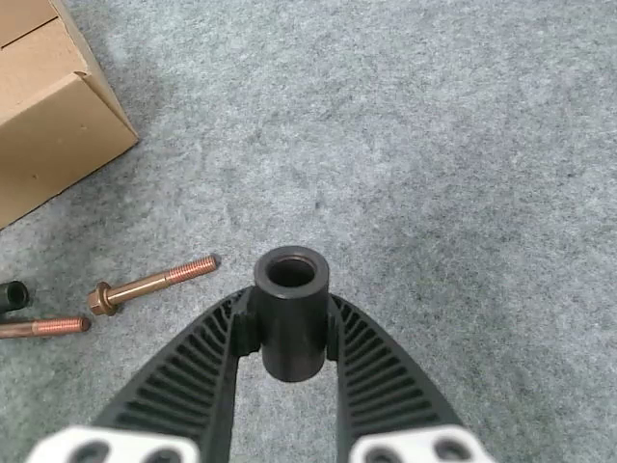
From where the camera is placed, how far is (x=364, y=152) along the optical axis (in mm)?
278

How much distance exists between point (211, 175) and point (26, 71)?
0.689ft

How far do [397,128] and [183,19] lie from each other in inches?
8.28

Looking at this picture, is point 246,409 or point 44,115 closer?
point 246,409

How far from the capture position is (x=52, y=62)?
0.362 metres

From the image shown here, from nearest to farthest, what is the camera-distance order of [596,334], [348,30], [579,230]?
[596,334] → [579,230] → [348,30]

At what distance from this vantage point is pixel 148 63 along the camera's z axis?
13.62 inches

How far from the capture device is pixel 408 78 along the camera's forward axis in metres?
0.297

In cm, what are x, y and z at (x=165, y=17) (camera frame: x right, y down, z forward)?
(-12.8, -17.9, 36.6)

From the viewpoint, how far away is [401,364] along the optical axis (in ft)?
0.312

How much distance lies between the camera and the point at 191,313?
0.835 feet

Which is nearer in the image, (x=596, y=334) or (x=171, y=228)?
(x=596, y=334)

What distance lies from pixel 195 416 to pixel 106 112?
0.820ft

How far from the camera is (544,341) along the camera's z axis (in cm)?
21.7

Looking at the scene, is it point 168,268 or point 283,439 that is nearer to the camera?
point 283,439

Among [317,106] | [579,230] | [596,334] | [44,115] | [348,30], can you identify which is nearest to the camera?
[596,334]

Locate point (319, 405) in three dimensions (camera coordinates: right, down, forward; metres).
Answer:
(0.001, 0.089, 0.223)

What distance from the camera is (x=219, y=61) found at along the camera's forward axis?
0.333 metres

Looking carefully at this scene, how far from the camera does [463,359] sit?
0.220 m

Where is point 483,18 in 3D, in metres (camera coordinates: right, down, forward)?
(0.116, -0.150, 0.307)

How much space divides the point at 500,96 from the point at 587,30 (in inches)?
3.13

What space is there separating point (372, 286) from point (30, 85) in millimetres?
326

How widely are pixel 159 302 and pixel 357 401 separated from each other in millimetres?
202
